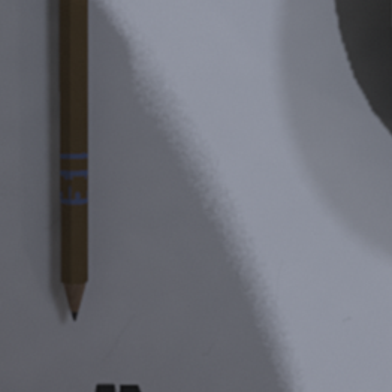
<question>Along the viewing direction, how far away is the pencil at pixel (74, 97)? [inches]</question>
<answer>Estimated at 8.6 in.</answer>
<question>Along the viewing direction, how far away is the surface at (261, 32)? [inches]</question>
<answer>Estimated at 10.0 in.</answer>
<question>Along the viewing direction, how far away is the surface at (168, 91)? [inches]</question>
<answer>Estimated at 9.5 in.</answer>
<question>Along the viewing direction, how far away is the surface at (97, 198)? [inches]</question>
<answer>Estimated at 9.2 in.</answer>
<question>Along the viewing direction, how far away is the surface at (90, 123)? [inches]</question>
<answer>Estimated at 9.1 in.</answer>
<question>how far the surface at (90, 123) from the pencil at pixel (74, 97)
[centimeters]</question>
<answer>Roughly 1.5 cm.</answer>
